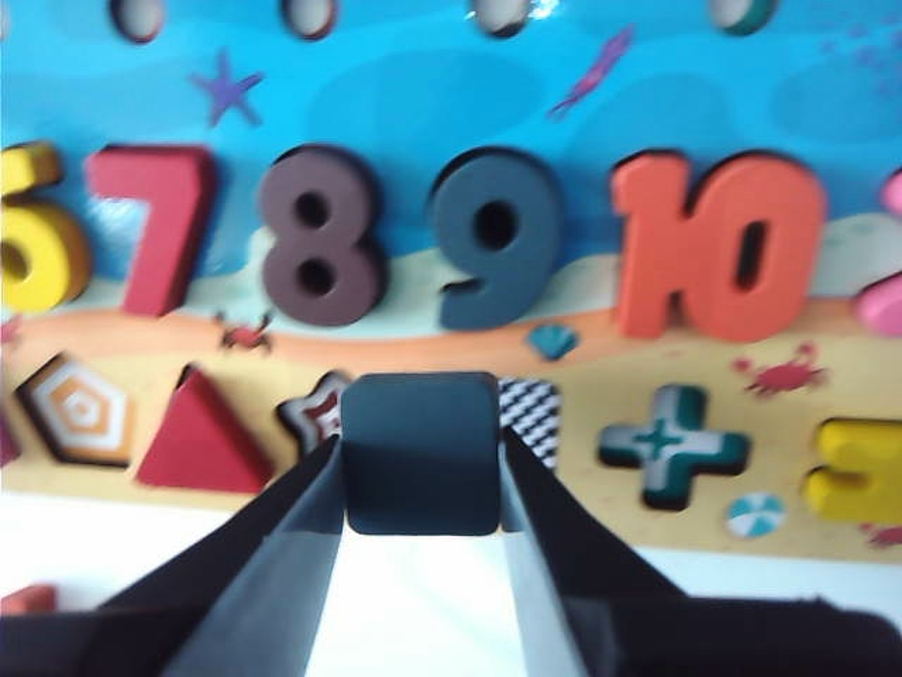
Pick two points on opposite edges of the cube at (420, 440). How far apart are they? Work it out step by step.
Real size ~ 3.2 cm
Edge pixels: (420, 374), (420, 535)
Size in pixels = 535 - 374 = 161 px
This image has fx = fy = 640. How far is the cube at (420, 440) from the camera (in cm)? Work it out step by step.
Distance from the camera = focal length * real size / size in pixels = 640 * 3.2 / 161 = 12.7 cm
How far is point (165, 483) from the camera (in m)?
0.177
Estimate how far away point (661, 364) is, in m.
0.148
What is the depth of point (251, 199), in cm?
14.9
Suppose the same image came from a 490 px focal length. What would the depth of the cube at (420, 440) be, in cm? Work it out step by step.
Distance from the camera = focal length * real size / size in pixels = 490 * 3.2 / 161 = 9.7 cm
